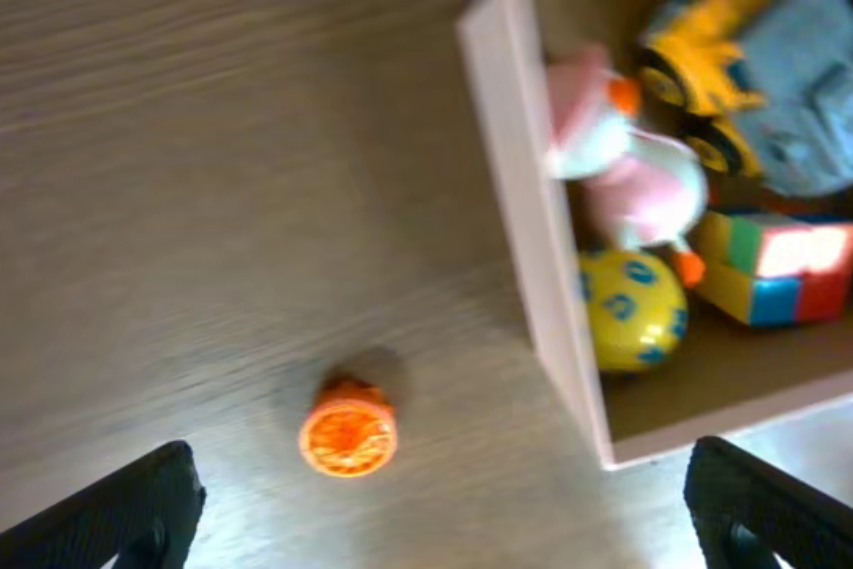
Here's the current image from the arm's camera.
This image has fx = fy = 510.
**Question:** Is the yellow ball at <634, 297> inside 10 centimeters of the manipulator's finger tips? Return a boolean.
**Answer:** False

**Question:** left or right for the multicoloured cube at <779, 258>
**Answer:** right

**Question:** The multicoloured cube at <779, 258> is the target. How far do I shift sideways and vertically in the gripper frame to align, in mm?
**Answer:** 157 to the right, 22 down

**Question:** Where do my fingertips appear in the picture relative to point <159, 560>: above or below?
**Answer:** Above

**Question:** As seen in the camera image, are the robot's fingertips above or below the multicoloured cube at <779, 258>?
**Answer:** Below

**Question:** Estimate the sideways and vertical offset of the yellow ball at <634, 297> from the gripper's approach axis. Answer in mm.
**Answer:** 85 to the right, 35 down

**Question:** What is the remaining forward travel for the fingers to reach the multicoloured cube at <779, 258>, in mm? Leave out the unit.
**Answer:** 151

